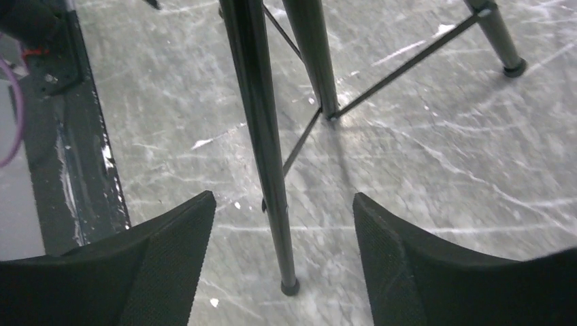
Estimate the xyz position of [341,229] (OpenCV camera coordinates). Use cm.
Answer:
(4.9, 7.0, 30.4)

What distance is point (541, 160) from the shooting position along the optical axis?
27.8 centimetres

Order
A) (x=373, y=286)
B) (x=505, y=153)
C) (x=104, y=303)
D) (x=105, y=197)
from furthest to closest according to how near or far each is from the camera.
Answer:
(x=105, y=197) → (x=505, y=153) → (x=373, y=286) → (x=104, y=303)

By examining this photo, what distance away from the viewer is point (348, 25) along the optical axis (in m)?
0.338

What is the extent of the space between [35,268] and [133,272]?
30mm

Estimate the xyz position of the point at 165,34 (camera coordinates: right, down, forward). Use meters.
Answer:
(-0.170, -0.167, 0.386)

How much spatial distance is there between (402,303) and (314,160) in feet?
0.795

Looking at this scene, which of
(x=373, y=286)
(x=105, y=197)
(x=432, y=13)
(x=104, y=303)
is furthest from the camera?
(x=105, y=197)

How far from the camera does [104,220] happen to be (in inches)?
14.07

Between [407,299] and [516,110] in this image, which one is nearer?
[407,299]

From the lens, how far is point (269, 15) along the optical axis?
0.356m

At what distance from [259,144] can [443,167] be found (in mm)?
231

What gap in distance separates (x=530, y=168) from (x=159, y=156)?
398mm

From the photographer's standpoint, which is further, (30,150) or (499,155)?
(30,150)

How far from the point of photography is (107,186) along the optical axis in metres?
0.365

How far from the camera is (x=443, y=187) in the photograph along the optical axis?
0.957ft

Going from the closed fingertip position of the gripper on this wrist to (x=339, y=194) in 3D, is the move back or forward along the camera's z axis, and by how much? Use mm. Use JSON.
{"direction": "forward", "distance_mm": 161}

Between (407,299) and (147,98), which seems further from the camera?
(147,98)

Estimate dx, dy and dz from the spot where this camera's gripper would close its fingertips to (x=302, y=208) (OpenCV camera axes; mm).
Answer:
(15, 32, 166)

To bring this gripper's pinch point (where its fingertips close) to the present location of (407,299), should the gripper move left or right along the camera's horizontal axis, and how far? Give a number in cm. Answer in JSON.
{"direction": "right", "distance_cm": 3.6}

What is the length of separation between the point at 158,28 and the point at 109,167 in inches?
7.58

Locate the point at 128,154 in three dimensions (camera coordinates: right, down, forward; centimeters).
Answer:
(-20.8, -0.9, 36.8)

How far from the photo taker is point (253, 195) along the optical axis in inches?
12.91

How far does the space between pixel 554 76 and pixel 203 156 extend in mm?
376

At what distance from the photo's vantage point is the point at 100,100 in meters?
0.390

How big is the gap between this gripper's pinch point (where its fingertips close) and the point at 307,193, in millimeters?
169

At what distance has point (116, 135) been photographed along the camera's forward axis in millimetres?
376
